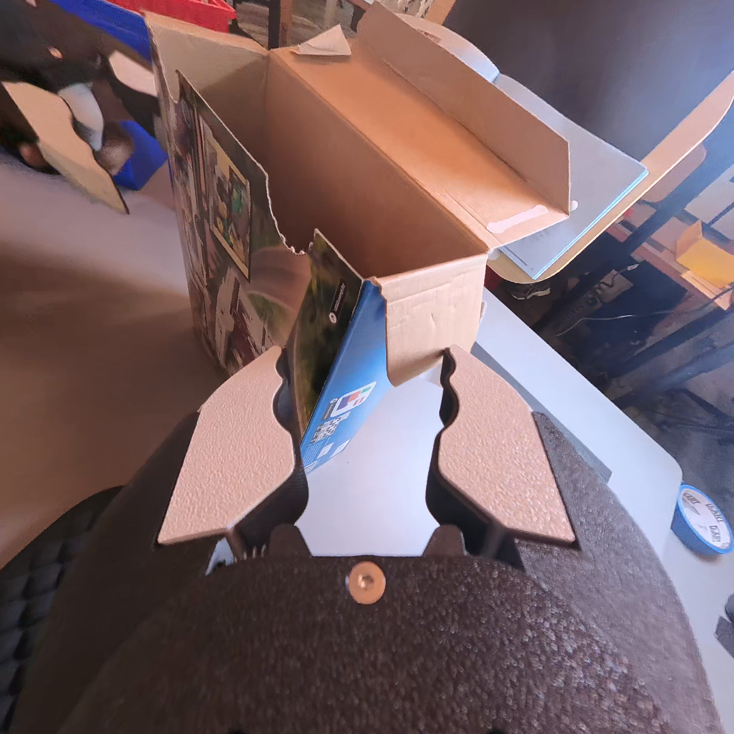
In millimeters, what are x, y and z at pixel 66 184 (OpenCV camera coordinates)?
(-427, -260, 438)

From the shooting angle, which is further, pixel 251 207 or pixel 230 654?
pixel 251 207

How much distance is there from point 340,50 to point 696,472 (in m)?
2.337

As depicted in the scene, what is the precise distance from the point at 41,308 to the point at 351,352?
1.306 ft

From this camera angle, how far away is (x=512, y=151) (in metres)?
0.175

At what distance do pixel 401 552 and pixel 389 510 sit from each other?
0.128ft

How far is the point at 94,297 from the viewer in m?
0.355

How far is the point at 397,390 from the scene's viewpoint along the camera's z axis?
411 mm

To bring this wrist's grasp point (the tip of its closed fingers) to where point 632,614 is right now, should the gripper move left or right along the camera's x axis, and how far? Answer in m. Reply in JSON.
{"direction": "right", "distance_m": 0.043}

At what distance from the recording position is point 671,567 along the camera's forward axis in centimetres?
42.3

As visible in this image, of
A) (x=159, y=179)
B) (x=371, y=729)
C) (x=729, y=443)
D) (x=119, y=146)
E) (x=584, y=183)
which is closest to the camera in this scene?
(x=371, y=729)

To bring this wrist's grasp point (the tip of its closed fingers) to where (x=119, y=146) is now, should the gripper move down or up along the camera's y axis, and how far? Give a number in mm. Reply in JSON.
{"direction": "up", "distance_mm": 192}

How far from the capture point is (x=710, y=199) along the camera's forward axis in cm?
187.6

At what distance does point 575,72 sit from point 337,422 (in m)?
0.410

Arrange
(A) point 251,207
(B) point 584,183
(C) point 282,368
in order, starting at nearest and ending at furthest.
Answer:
(C) point 282,368, (A) point 251,207, (B) point 584,183

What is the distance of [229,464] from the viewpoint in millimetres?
74

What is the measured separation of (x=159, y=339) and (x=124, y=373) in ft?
0.174

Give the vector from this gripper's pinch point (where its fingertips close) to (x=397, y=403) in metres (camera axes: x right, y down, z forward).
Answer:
(0.040, 0.056, 0.255)

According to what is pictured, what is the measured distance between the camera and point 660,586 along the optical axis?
5.3 cm

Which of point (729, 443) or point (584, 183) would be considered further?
point (729, 443)

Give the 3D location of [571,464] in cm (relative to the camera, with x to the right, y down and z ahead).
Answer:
(4.9, 2.4, 7.4)

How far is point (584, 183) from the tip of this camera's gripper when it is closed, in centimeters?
32.5

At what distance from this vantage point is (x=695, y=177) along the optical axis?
88.8 cm

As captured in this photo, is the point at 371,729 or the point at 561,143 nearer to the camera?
the point at 371,729

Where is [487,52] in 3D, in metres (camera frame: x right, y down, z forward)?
(0.134, -0.351, 0.343)

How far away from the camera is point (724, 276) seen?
1152 mm

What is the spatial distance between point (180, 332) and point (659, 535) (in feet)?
2.168
